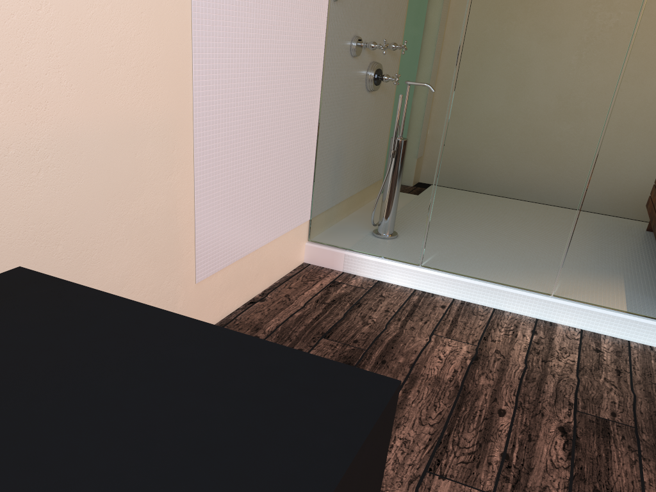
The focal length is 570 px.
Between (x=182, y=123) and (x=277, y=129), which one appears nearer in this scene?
(x=182, y=123)

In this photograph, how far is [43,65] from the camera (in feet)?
4.69

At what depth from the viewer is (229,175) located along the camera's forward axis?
2327 mm

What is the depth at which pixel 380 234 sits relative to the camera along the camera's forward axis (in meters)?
3.07

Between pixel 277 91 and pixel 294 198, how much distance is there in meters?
0.61

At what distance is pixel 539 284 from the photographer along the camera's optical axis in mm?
2826

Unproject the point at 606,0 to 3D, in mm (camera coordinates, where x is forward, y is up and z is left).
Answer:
(2299, 1087, -1130)

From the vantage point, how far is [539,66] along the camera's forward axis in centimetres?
248

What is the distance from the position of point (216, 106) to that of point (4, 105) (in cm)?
88

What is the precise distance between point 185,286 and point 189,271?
61 millimetres

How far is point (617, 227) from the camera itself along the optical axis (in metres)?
2.57

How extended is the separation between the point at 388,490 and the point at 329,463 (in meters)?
1.14

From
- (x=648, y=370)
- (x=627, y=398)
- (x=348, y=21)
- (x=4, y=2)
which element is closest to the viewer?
(x=4, y=2)

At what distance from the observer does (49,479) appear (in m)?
0.64

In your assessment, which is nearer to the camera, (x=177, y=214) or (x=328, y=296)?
(x=177, y=214)

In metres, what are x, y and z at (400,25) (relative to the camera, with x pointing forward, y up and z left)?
(2.66, 1.14, -0.34)

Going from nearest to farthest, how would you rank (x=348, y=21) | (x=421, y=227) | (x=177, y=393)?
(x=177, y=393), (x=348, y=21), (x=421, y=227)

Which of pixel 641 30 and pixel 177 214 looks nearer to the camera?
pixel 177 214

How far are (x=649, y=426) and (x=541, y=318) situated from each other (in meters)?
0.83

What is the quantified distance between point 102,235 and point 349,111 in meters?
1.56

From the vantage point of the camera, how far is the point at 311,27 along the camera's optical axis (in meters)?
2.66

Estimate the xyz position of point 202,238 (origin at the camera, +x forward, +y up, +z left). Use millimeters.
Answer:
(2268, 120, 503)

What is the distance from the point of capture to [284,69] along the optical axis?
2526 millimetres
